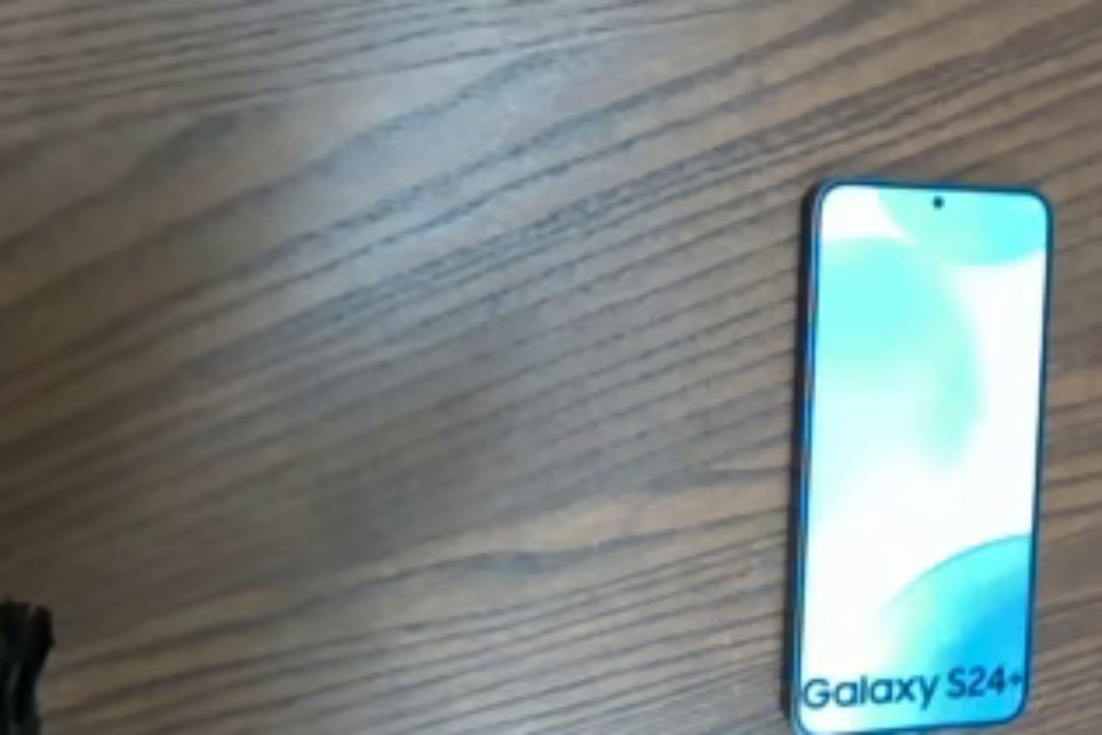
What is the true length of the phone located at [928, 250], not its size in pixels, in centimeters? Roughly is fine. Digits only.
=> 16
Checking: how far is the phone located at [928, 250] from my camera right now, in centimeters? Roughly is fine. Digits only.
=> 32
